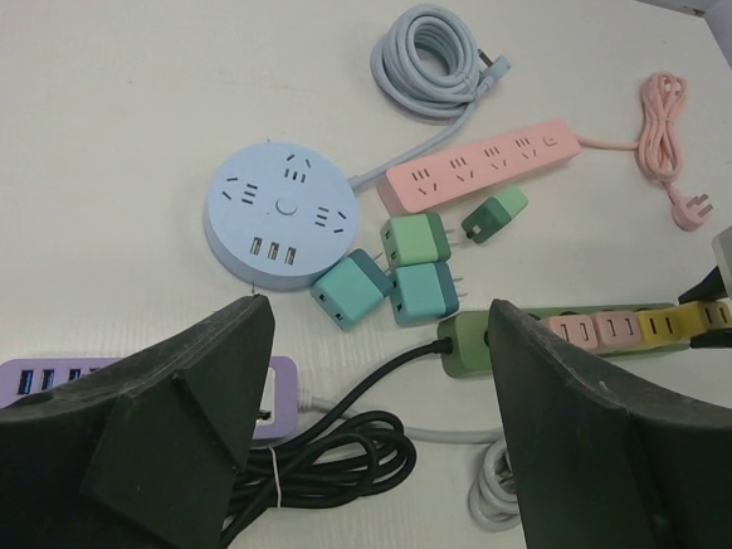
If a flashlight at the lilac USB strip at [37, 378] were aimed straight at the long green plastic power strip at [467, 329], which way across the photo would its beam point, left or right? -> right
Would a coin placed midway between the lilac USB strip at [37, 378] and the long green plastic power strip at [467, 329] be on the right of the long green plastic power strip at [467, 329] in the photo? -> no
